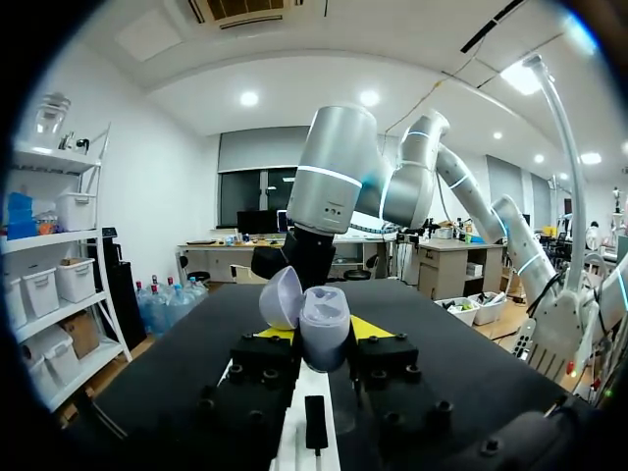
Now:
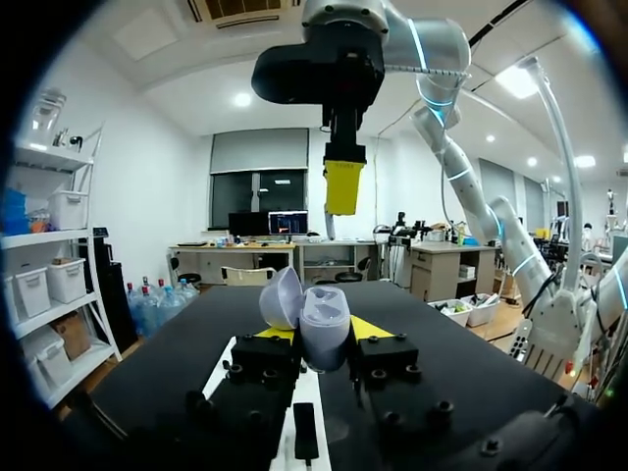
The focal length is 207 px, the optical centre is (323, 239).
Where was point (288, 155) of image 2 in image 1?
[295, 153]
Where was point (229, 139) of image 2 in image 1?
[236, 138]
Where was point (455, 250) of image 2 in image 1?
[463, 248]
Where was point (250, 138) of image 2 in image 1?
[257, 137]
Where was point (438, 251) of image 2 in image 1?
[445, 249]
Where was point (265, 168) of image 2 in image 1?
[273, 166]
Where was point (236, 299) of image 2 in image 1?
[245, 298]
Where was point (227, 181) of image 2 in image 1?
[234, 179]
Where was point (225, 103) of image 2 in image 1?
[231, 103]
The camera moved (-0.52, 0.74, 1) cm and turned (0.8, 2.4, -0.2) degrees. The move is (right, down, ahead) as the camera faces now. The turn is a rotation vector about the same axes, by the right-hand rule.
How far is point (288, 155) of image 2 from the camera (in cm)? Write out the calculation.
Same point in image 1: (295, 153)
Lens distortion: too large to triangulate
Estimated depth ~ 281.8 cm
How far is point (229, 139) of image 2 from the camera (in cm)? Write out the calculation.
Same point in image 1: (236, 138)
Lens distortion: too large to triangulate
Estimated depth ~ 271.8 cm
